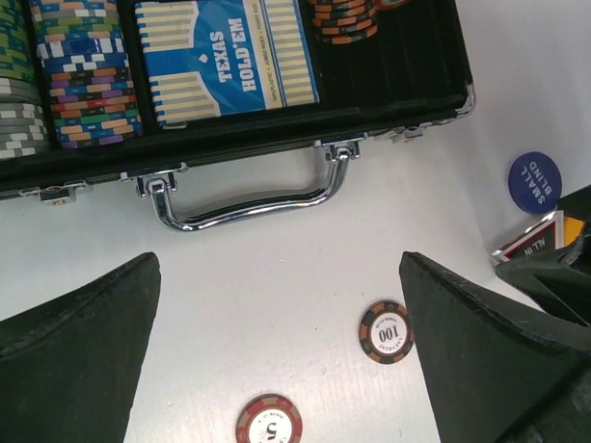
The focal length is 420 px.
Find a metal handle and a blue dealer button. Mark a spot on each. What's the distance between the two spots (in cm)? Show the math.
Metal handle: pixel (155, 187), depth ≈ 20.9 cm
Blue dealer button: pixel (533, 180), depth ≈ 30.9 cm
Gap across the image ≈ 25.2 cm
Depth gap = 30.9 - 20.9 = 10.0 cm
Distance = sqrt(gap across the image^2 + depth gap^2) = sqrt(25.2^2 + 10.0^2) = 27.1 cm
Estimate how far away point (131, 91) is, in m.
0.206
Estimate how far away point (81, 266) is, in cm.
22.4
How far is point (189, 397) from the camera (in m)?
0.236
